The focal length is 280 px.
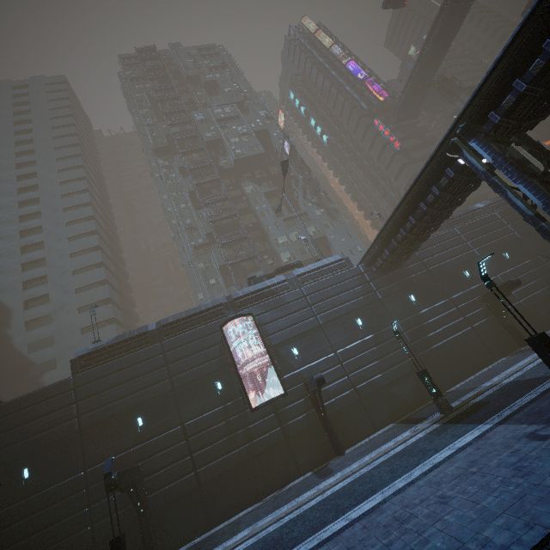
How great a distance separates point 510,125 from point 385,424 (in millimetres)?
18892

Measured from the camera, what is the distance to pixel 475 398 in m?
15.8

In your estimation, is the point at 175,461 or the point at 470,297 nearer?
the point at 175,461

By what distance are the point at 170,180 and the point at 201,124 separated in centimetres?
1272

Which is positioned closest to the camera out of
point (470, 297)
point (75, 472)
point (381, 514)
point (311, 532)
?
point (381, 514)

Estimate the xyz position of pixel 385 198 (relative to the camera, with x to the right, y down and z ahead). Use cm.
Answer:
(2229, -1552, 5550)

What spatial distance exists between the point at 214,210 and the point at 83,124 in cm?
4340

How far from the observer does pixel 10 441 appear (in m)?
17.1

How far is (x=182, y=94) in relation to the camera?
196 feet

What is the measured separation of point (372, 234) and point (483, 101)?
67491 millimetres

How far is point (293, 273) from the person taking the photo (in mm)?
25203

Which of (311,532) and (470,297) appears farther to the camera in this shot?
(470,297)

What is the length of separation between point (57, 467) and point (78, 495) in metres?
2.24

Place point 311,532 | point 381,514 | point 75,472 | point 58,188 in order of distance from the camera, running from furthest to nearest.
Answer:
point 58,188, point 75,472, point 311,532, point 381,514

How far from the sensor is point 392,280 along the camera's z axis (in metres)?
24.9

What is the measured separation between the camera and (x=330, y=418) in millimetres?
19375

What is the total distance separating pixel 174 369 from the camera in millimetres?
19891

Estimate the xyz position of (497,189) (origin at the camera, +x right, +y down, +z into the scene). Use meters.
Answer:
(10.77, -4.15, 13.34)

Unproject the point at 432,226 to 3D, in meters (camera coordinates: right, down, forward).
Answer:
(11.08, -3.41, 19.33)

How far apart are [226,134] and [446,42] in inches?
1526

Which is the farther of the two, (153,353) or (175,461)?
(153,353)

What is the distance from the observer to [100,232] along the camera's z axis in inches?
1710

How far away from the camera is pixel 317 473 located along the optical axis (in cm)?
1650
